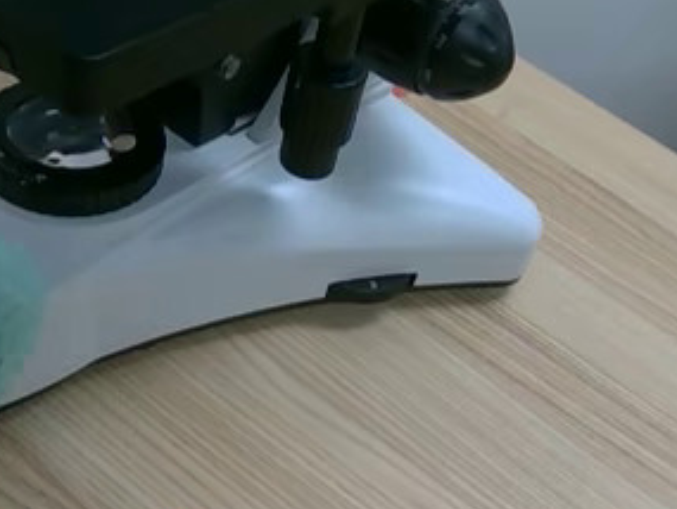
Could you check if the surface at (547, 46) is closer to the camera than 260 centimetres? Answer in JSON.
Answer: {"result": true}
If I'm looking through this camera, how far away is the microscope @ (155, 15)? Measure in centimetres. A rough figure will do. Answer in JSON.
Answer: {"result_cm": 23}
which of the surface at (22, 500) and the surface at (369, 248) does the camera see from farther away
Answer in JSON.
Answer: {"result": "surface at (369, 248)"}
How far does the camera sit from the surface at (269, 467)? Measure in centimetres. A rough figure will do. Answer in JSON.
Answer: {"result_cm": 36}
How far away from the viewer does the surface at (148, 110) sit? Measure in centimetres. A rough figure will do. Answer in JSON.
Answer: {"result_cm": 35}
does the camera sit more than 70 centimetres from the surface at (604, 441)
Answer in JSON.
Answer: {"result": false}
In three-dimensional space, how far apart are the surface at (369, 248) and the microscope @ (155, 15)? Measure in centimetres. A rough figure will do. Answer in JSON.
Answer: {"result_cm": 19}
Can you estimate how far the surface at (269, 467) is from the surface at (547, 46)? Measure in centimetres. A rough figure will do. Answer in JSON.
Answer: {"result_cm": 120}
